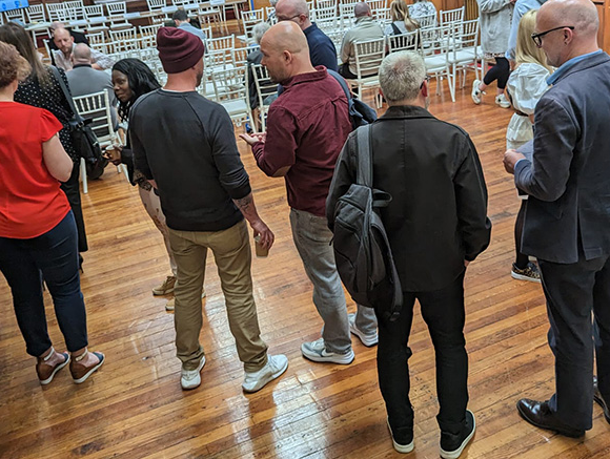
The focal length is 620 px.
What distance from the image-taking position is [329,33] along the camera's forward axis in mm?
8870

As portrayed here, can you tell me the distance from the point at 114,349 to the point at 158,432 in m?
0.76

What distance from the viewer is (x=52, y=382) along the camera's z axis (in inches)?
125

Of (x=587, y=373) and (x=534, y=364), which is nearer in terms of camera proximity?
(x=587, y=373)

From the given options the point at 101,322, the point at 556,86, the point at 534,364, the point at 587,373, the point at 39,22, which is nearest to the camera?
the point at 556,86

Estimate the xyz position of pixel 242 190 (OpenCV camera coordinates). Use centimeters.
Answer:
(-25, -16, 247)

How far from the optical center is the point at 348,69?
6.15 meters

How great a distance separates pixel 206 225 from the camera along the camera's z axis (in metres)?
2.57

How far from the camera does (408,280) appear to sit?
206cm

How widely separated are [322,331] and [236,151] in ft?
3.86

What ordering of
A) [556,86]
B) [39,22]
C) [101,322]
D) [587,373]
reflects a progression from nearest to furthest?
[556,86], [587,373], [101,322], [39,22]

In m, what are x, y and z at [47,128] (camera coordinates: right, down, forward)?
(-1.03, -0.41, 2.53)

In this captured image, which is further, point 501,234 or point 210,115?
point 501,234

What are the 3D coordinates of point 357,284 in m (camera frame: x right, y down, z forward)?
(0.17, 0.17, 1.98)

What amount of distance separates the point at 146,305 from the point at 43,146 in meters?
1.46

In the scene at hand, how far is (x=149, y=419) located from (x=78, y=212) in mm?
1442

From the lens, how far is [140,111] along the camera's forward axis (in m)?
2.42

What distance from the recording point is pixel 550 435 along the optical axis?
2467 millimetres

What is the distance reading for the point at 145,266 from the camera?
423 cm

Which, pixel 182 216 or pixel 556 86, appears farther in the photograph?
pixel 182 216

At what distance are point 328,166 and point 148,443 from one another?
139cm

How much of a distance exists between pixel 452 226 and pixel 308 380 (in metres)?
1.27

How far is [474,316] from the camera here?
128 inches
